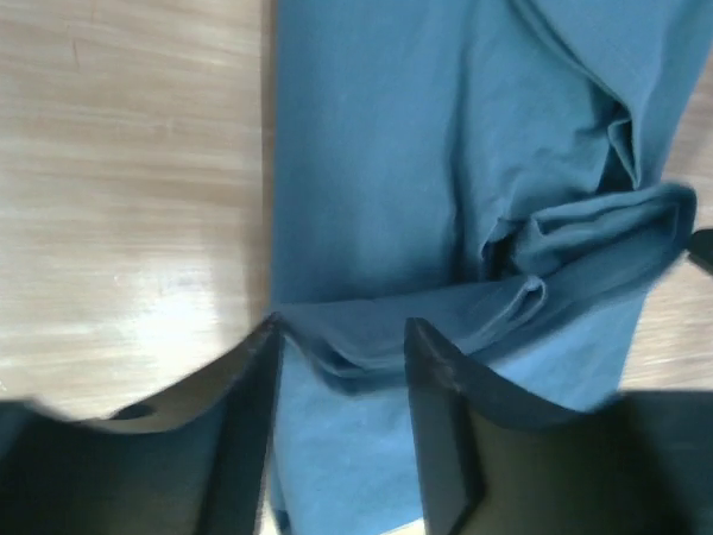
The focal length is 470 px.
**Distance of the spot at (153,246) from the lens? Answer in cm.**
17.9cm

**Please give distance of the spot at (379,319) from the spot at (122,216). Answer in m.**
0.106m

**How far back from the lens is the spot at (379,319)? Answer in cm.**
19.5cm

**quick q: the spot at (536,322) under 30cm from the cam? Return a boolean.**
true

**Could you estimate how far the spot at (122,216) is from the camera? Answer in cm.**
17.1cm

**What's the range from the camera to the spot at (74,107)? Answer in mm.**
153mm

